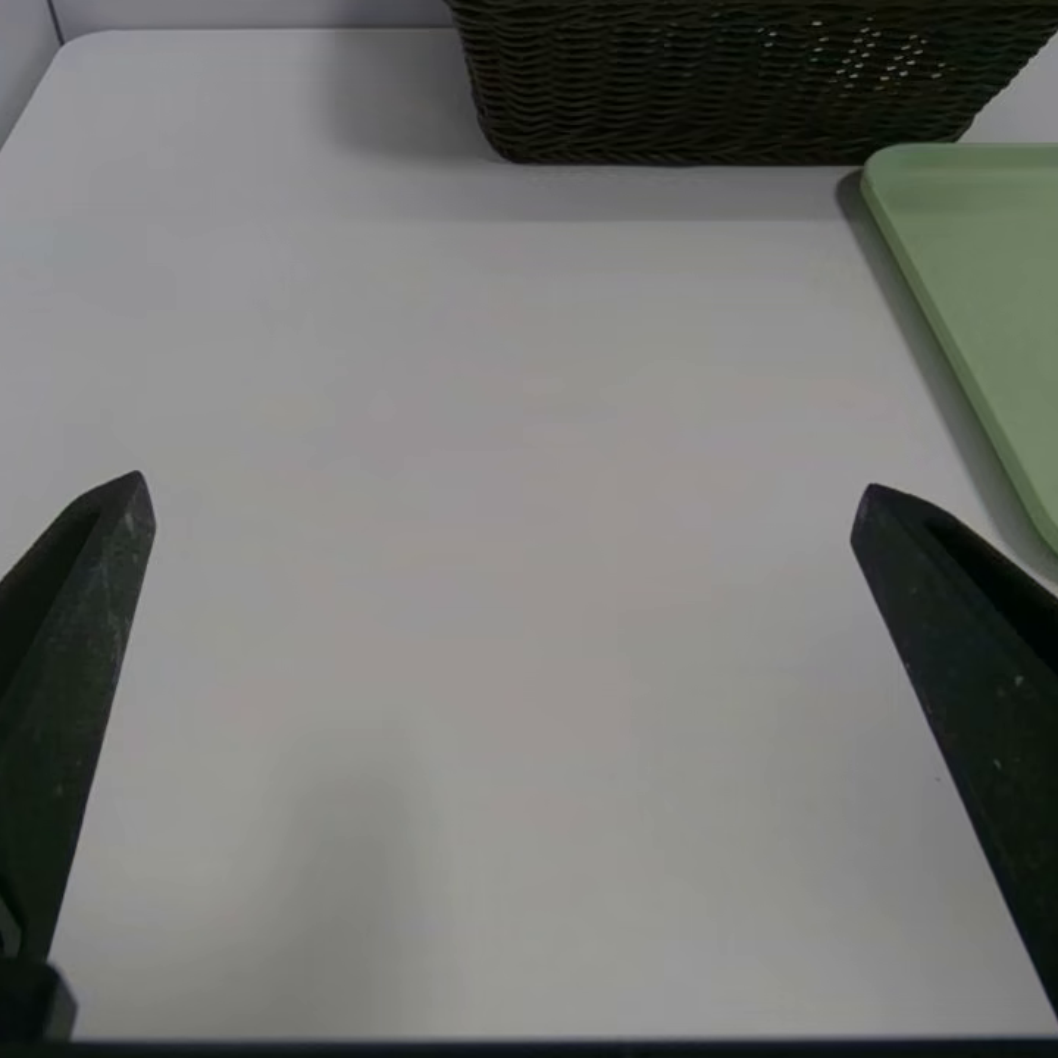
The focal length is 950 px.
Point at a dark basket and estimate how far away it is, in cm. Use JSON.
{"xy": [641, 83], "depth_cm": 42.0}
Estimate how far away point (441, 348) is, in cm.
37.9
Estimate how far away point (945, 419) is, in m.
0.352
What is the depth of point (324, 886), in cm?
24.4
